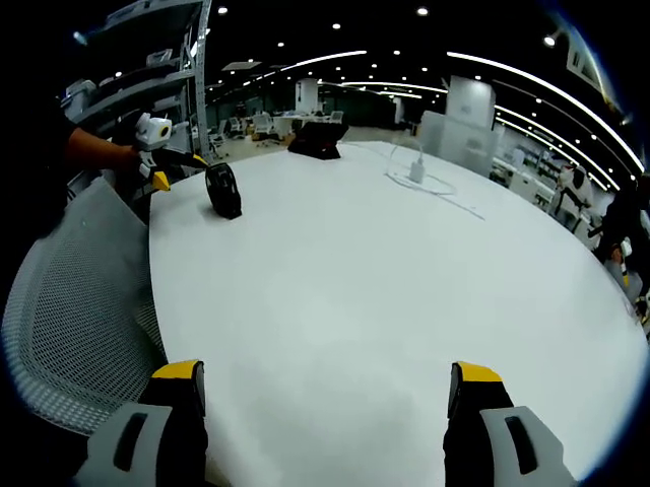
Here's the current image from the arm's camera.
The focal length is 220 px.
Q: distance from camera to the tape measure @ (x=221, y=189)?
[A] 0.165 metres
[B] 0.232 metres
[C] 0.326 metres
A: C
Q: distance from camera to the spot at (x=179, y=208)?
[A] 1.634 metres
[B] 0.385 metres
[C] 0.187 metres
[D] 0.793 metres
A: B
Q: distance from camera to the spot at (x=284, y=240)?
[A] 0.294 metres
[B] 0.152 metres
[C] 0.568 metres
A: A
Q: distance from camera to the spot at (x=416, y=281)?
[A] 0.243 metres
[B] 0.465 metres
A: A
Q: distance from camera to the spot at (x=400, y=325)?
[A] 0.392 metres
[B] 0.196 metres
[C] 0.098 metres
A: B
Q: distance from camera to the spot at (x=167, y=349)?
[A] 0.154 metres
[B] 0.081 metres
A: A
